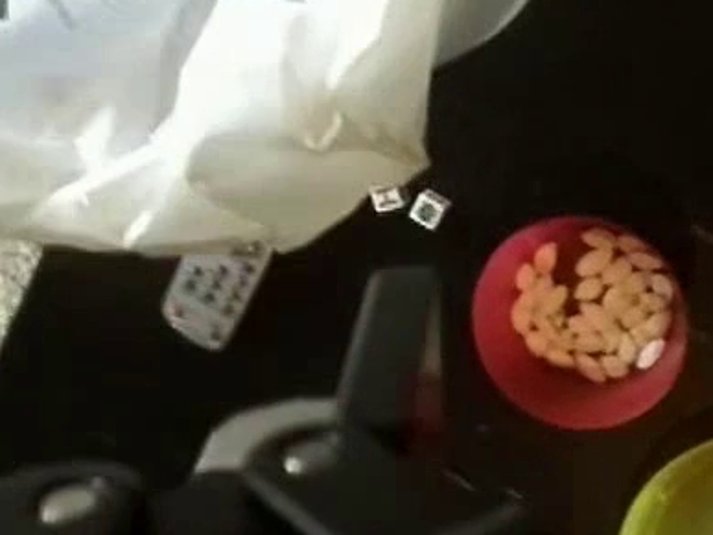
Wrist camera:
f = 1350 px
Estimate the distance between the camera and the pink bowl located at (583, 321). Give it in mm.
788
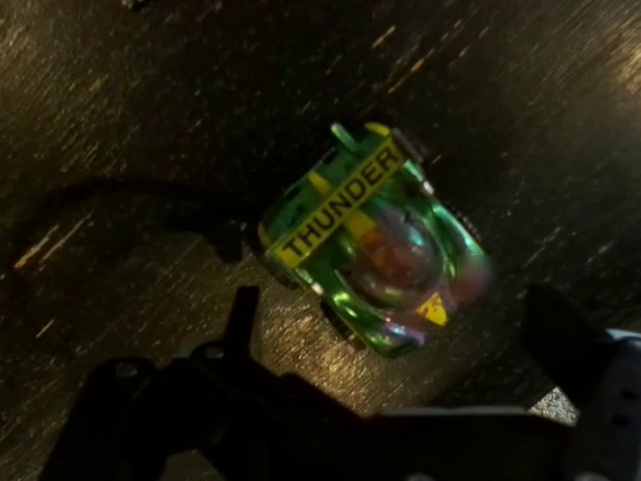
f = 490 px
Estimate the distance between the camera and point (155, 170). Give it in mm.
174
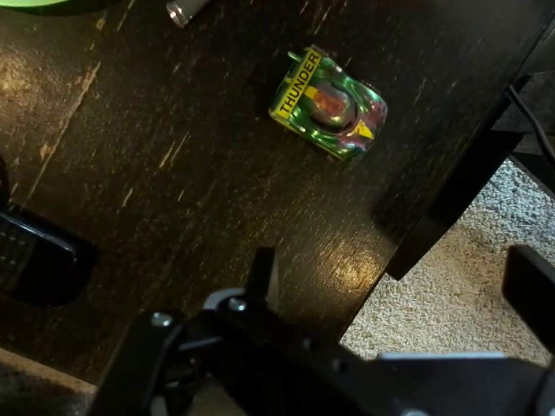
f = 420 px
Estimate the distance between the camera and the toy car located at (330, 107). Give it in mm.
273
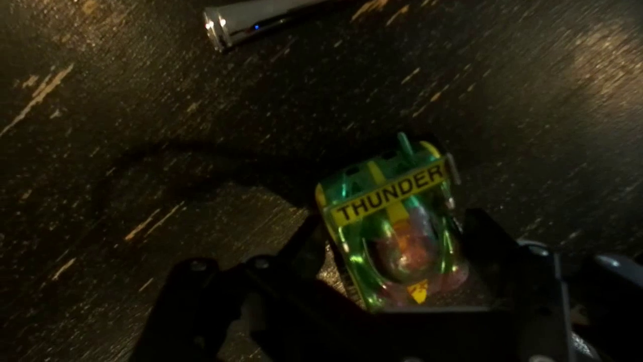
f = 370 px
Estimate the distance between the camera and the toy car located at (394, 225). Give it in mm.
145
